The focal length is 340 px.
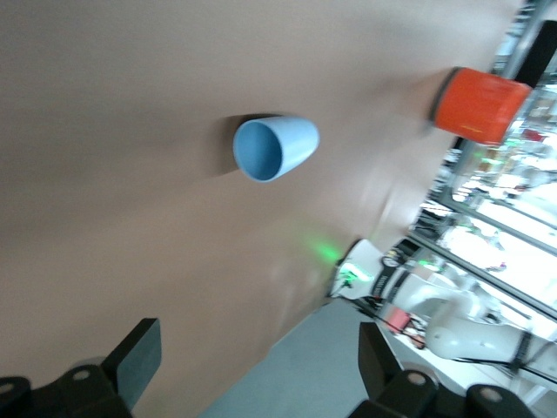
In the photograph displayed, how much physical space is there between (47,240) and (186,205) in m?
0.152

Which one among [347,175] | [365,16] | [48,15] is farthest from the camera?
[347,175]

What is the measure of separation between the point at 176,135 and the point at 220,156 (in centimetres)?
7.5

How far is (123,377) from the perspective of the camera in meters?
0.117

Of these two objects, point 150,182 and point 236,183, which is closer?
point 150,182

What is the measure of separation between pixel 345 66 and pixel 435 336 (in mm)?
693

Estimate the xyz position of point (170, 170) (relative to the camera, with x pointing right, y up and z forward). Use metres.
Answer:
(-0.122, 0.047, 0.371)

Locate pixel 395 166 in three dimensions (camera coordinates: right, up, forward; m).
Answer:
(0.333, 0.134, 0.981)

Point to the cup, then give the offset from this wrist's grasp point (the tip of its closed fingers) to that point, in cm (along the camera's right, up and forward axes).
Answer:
(273, 149), offset (0.0, 14.7, 28.6)

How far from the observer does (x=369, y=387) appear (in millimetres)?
132

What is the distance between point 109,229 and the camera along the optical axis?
348 millimetres

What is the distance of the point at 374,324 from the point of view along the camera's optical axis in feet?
0.471

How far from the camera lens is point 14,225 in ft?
0.907

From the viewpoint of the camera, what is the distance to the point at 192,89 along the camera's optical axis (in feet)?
1.125

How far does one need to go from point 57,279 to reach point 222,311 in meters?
0.322

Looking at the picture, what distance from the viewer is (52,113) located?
0.848 feet

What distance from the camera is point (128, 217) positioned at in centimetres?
35.8

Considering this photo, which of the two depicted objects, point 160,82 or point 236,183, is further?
point 236,183
